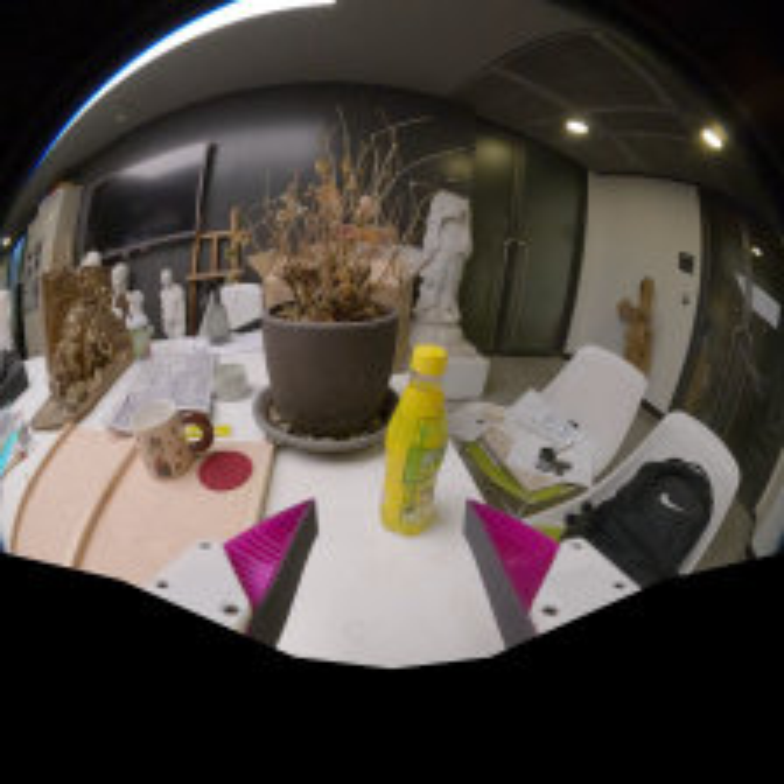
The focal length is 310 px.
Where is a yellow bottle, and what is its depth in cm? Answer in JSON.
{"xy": [418, 428], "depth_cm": 28.0}
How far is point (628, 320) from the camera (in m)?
2.393
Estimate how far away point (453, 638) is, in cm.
21.9
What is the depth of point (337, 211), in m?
0.460
